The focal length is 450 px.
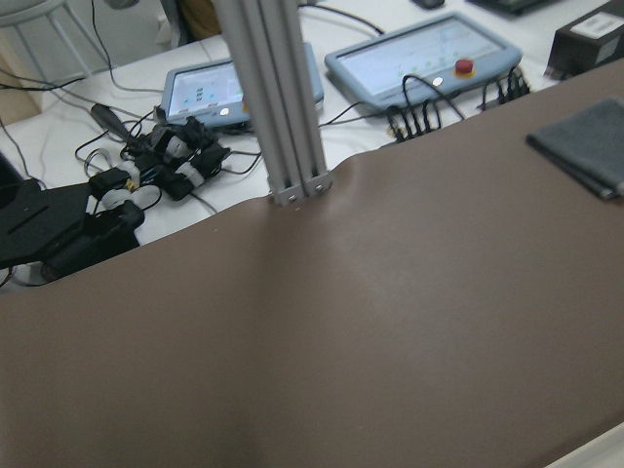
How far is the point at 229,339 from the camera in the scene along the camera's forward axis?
1.356 ft

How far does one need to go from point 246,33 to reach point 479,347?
12.56 inches

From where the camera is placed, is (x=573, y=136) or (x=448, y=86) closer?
(x=573, y=136)

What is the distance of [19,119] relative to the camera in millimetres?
928

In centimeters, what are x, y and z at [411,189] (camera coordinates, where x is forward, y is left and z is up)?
(50.1, -11.0, 5.2)

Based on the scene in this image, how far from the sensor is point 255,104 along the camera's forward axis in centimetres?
40.7

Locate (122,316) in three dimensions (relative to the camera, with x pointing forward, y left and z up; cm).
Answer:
(44.8, 18.8, -7.9)

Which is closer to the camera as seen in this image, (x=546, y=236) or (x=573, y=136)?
(x=546, y=236)

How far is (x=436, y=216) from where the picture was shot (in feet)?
1.545

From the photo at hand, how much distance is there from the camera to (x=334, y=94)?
2.666 feet

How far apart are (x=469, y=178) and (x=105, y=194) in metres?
0.462

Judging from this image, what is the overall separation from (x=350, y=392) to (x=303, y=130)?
9.81 inches

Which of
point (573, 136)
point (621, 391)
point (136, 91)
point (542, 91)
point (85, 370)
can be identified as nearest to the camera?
point (621, 391)

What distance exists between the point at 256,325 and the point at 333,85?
21.86 inches

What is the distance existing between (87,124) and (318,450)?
801mm

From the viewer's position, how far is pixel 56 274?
49.5 centimetres

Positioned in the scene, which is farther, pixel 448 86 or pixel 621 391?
pixel 448 86

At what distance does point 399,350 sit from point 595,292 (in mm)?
178

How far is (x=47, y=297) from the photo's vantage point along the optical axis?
47.6 centimetres

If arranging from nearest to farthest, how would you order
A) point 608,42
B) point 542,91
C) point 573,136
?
point 573,136 → point 542,91 → point 608,42

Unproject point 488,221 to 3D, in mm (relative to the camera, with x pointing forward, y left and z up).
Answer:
(457, -178, 15)

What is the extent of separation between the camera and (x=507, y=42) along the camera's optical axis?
2.620 feet

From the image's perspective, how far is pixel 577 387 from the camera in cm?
34.3
